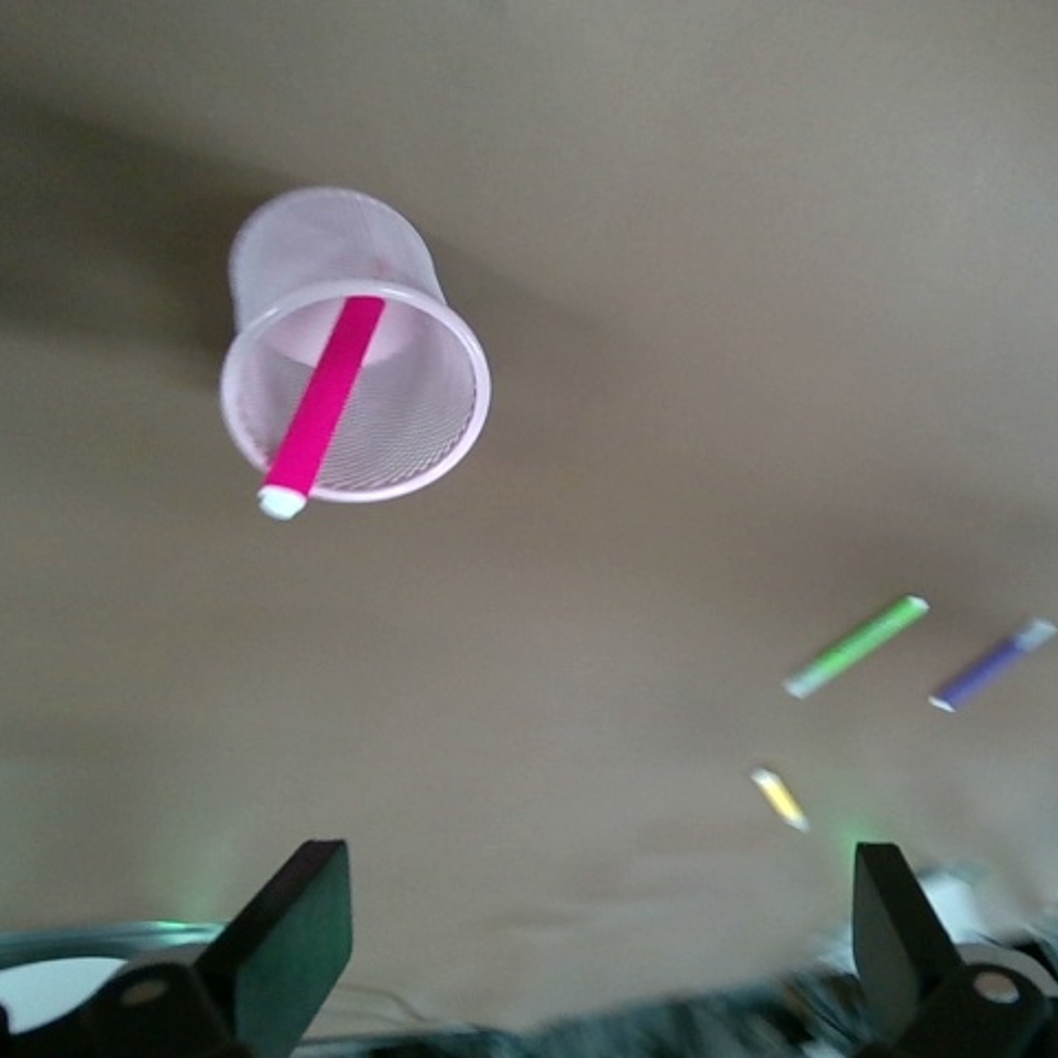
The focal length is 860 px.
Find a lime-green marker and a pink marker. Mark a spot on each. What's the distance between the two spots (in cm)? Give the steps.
Lime-green marker: at (909, 607), depth ~ 69.8 cm
Pink marker: at (292, 474), depth ~ 29.8 cm
Gap across the image ~ 34.2 cm
Depth gap = 69.8 - 29.8 = 40.0 cm
Distance = sqrt(gap across the image**2 + depth gap**2) = sqrt(34.2**2 + 40.0**2) = 52.6 cm
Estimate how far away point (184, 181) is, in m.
0.321
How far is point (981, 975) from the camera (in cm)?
10.7
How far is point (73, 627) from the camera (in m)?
0.429
